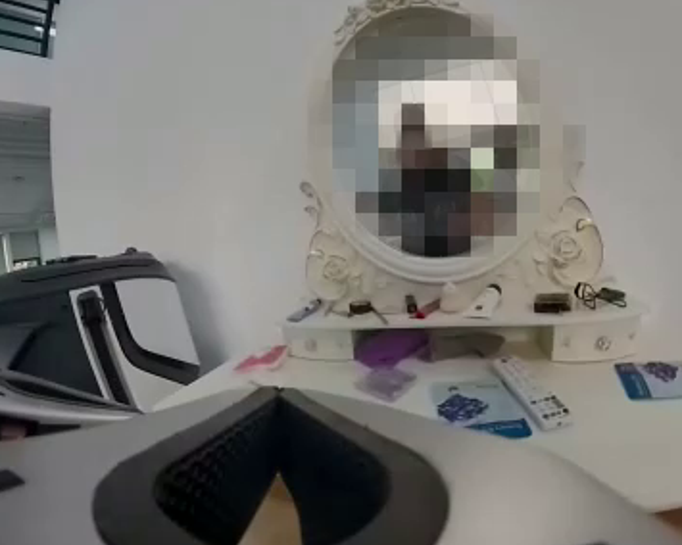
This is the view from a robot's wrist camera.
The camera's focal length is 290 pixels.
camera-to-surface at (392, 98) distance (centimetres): 61.2
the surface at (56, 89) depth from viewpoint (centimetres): 117.3
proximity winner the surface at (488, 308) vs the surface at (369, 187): surface at (488, 308)
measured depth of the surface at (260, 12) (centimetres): 63.4
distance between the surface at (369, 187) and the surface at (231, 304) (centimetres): 54.2
